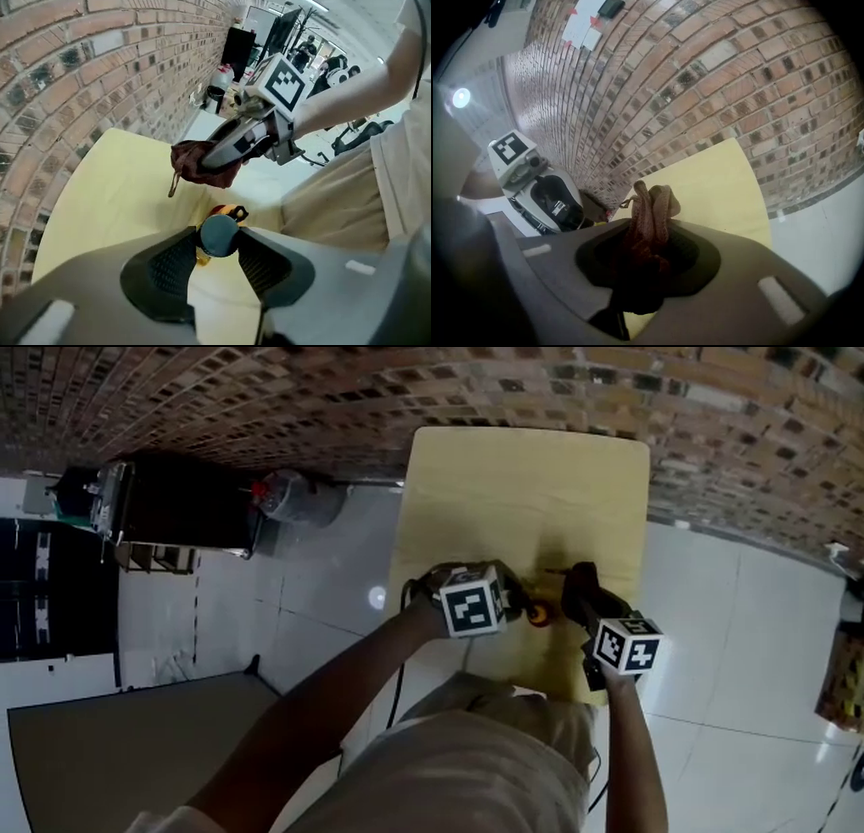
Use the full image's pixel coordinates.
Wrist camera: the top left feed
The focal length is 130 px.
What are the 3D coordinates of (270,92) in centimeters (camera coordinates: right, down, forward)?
(6.6, -9.4, 13.0)

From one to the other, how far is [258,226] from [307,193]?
152 mm

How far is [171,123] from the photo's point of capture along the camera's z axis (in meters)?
0.913

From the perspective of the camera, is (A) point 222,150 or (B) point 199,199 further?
(B) point 199,199

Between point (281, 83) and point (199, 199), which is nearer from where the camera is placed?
point (281, 83)

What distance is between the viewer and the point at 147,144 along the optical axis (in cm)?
36.0

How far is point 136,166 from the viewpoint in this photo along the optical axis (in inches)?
12.58

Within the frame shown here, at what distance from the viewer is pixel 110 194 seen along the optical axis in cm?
26.9

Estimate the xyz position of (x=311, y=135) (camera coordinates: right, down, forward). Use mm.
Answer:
(1774, -664, 1977)

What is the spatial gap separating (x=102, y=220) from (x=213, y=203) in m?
0.277

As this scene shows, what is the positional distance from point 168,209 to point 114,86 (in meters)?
0.431

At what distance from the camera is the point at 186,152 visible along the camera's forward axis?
0.573 feet

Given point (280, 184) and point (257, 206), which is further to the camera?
point (280, 184)

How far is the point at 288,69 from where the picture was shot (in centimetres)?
12.2

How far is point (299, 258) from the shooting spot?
4.6 centimetres

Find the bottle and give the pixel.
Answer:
(218,232)

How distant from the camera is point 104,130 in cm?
34.6

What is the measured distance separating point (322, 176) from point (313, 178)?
0.028m
